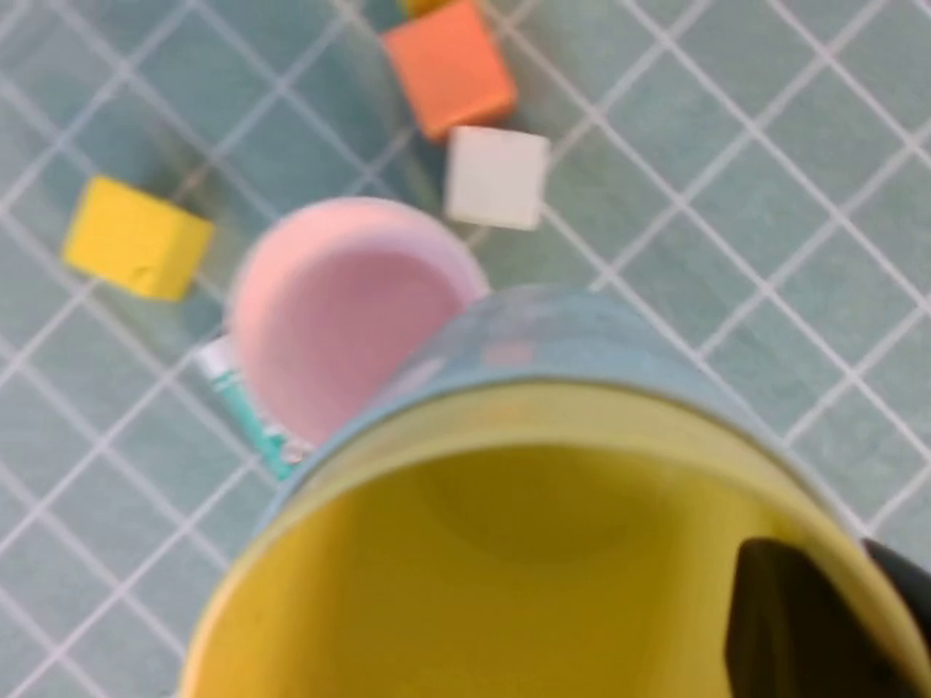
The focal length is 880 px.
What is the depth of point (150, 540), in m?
0.383
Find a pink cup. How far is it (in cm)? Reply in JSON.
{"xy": [354, 279], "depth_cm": 33.5}
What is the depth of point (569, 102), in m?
0.369
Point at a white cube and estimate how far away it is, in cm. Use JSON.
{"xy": [496, 170], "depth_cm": 34.1}
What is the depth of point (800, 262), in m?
0.370
